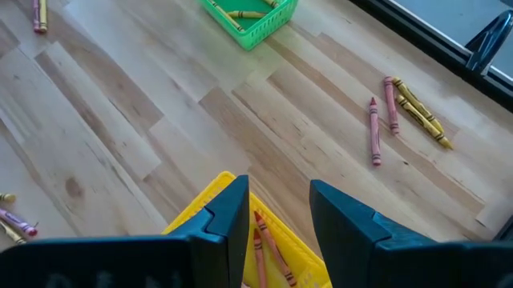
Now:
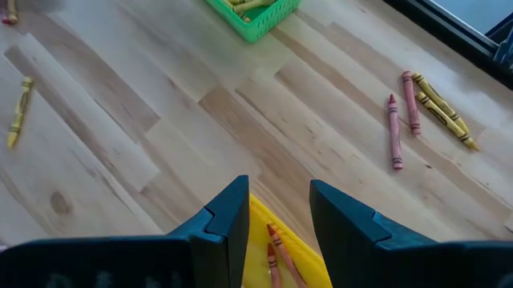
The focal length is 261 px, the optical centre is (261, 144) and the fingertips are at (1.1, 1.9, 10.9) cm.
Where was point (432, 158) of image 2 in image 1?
[409, 155]
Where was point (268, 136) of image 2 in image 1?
[259, 133]
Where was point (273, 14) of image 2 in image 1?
[266, 25]
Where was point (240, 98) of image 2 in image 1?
[236, 99]
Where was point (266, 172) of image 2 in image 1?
[256, 165]
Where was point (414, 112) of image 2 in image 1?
[393, 113]
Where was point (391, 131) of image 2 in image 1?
[371, 130]
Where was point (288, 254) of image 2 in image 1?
[273, 238]
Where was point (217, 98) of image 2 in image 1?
[215, 99]
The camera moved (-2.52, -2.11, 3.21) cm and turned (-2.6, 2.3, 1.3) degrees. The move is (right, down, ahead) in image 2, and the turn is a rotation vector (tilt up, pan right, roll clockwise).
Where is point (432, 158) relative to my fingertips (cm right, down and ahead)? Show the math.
In image 1: (409, 155)
Lens distortion: small
With the camera's turn undone = (409, 155) rotated by (2.6, -2.3, -1.3) degrees = (395, 140)
Disparity in x = 395 - 432 = -37 px
Pixels from centre = 395 - 261 = 134 px
Depth = (focal length × move right - pixels from centre × move ahead) / disparity = (261 × (-2.52) - 134 × 3.21) / (-37) = (-657.72 - 430.14) / (-37) = -1087.86 / (-37) = 29.4 cm
Right of the camera ≈ 19.4 cm
Down from the camera ≈ 1.6 cm
Offset = (right, down, depth) - fingertips = (19.4, 1.6, 29.4) - (1.1, 1.9, 10.9) = (18.3, -0.3, 18.5) cm
Would closing now pinch that exact spot? no
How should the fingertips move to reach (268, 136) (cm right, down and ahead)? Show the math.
In image 1: (259, 133)
Lens distortion: small
With the camera's turn undone = (259, 133) rotated by (2.6, -2.3, -1.3) degrees = (248, 121)
Disparity in x = 248 - 268 = -20 px
Pixels from centre = 248 - 261 = -13 px
Depth = (focal length × move right - pixels from centre × move ahead) / disparity = (261 × (-2.52) - (-13) × 3.21) / (-20) = (-657.72 - (-41.73)) / (-20) = -615.99 / (-20) = 30.8 cm
Right of the camera = (x - centre x) × depth / focal length = (268 - 261) × 30.8 / 261 = 0.8 cm
Down from the camera = (y - centre y) × depth / focal length = (136 - 144) × 30.8 / 261 = -0.9 cm
Offset = (right, down, depth) - fingertips = (0.8, -0.9, 30.8) - (1.1, 1.9, 10.9) = (-0.3, -2.8, 19.9) cm
Would closing now pinch that exact spot? no
